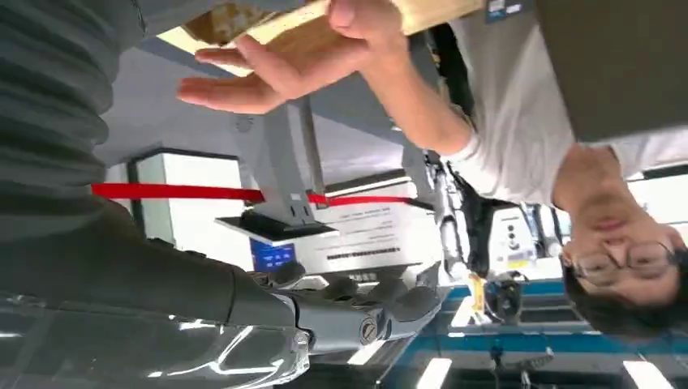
[request] Work out how far the point at (365, 274) is from the camera's viewpoint. Answer in a sentence.
[reply] From the viewpoint of this photo, the point at (365, 274) is 7.74 meters away.
[request] What's the range from the camera to the point at (574, 97)? Tell me briefly.
[reply] The depth at the point at (574, 97) is 0.19 meters.
[request] From this vantage point, how far off is the point at (150, 151)? Answer in a sentence.
[reply] The z-distance from the camera to the point at (150, 151) is 3.39 meters.
[request] Say the depth of the point at (192, 66). Answer in a sentence.
[reply] Looking through the camera, the point at (192, 66) is about 1.97 meters away.
[request] what is distance between the point at (145, 96) and the point at (165, 57)
Answer in a sentence.
[reply] The straight-line distance between the point at (145, 96) and the point at (165, 57) is 0.51 meters.
[request] does the point at (117, 177) exceed 1.6 meters in distance from the camera
[reply] Yes
[request] Need depth of the point at (165, 57) from the camera. Answer in a sentence.
[reply] From the viewpoint of this photo, the point at (165, 57) is 1.85 meters away.
[request] how far the point at (117, 177) from the point at (150, 151)
Answer in a sentence.
[reply] From the point at (117, 177) to the point at (150, 151) it is 0.62 meters.
